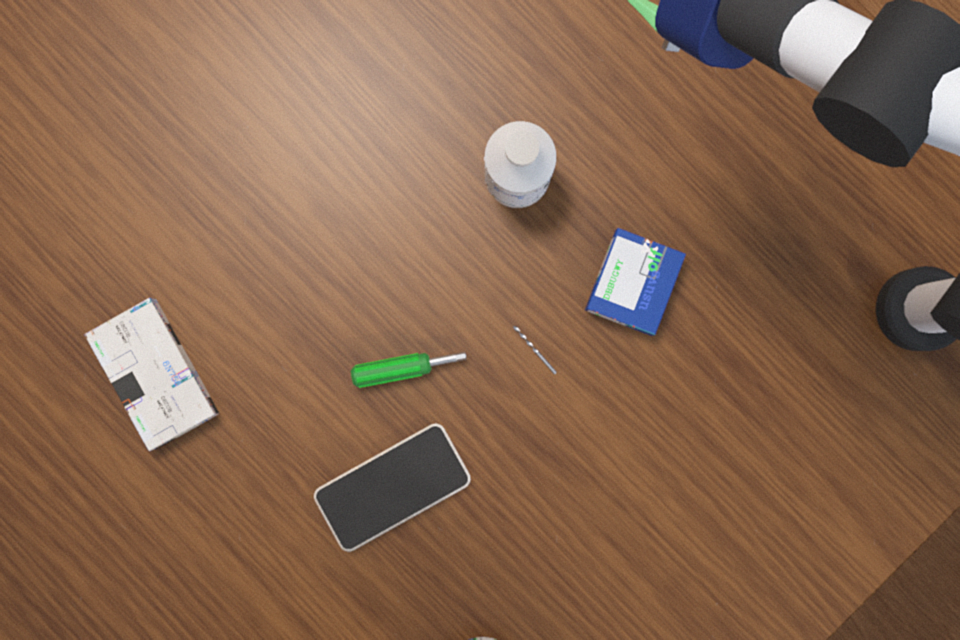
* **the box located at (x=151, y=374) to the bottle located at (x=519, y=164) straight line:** 418 millimetres
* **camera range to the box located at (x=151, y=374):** 1129 millimetres
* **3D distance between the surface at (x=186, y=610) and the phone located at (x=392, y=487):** 238 millimetres
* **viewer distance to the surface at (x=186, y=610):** 1145 millimetres
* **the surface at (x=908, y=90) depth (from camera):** 615 millimetres
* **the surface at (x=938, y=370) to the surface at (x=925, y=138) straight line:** 583 millimetres
